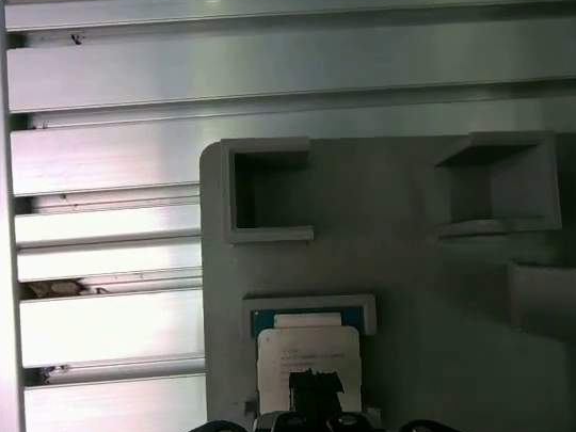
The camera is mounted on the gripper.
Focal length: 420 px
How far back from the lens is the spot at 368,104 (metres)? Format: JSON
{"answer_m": 0.205}
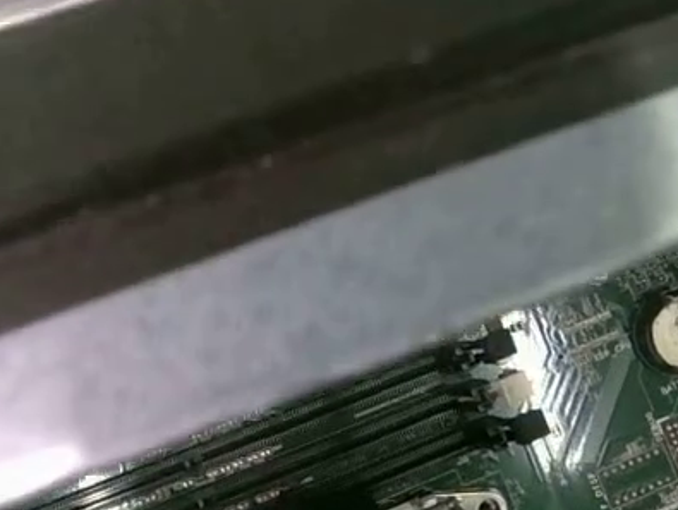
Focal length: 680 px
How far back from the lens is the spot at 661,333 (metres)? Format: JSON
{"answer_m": 0.185}
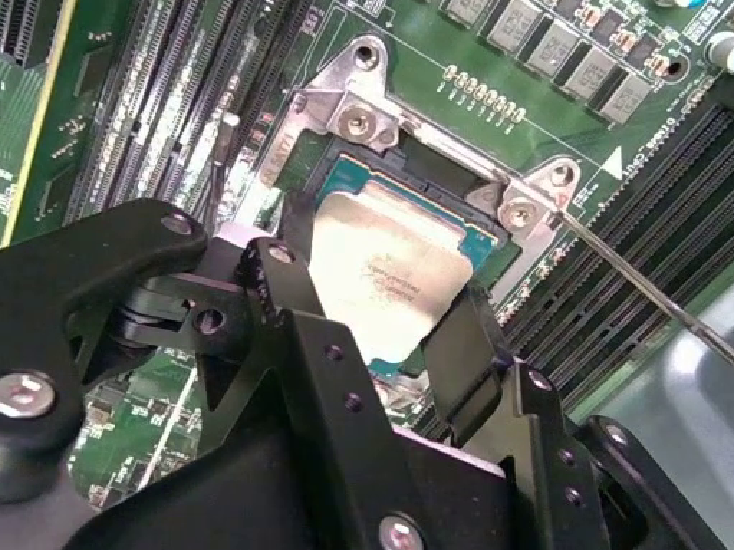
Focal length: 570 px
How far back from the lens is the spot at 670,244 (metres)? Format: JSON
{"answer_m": 0.154}
